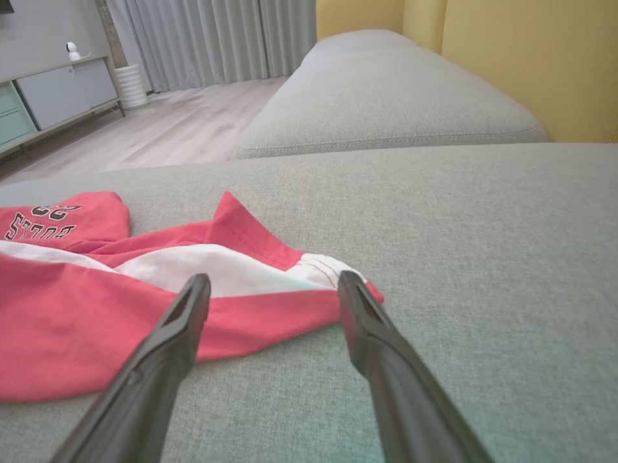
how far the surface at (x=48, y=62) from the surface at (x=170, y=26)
approx. 1428mm
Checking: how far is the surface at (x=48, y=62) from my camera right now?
approx. 2312mm
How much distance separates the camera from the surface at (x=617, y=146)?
approx. 384mm
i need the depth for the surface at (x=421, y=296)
approx. 189mm
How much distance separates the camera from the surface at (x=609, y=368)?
approx. 150mm
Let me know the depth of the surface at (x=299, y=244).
approx. 235mm
